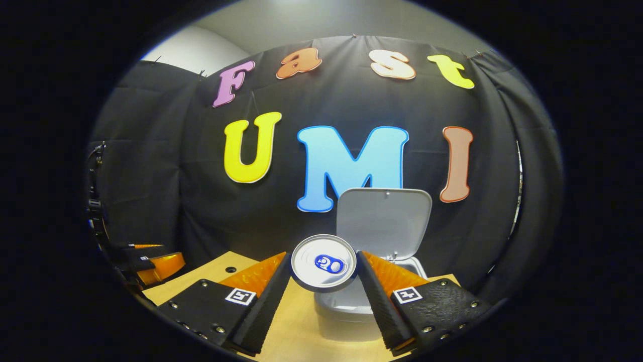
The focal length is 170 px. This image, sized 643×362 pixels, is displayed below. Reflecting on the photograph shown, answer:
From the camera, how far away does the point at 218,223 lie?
2.061 ft

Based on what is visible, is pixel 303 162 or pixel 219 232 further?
pixel 219 232

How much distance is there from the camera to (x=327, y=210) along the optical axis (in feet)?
1.618

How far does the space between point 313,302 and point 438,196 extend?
1.941 feet

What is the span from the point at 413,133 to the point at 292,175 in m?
0.426

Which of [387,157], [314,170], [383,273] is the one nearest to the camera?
[383,273]

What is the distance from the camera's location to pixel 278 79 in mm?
524

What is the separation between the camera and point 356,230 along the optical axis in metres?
0.314

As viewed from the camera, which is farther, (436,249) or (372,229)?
(436,249)

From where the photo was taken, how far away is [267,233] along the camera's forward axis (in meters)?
0.586

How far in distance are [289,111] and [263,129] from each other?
11.8 centimetres

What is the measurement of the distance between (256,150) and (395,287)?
597mm

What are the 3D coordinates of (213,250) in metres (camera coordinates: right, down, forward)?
(-0.604, 0.403, 0.669)

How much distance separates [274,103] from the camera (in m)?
0.526

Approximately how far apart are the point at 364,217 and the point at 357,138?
284mm

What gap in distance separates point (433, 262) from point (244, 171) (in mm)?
863

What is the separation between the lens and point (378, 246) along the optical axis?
311 mm

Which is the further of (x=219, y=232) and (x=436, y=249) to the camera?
(x=219, y=232)

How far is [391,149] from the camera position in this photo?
0.437 m

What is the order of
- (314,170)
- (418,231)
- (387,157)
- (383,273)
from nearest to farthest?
1. (383,273)
2. (418,231)
3. (387,157)
4. (314,170)

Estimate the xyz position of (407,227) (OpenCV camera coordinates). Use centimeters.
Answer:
(16.9, 9.3, 28.0)

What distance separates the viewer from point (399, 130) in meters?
0.430

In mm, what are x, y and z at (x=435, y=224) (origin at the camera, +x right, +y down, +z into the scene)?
(403, 156, 452)
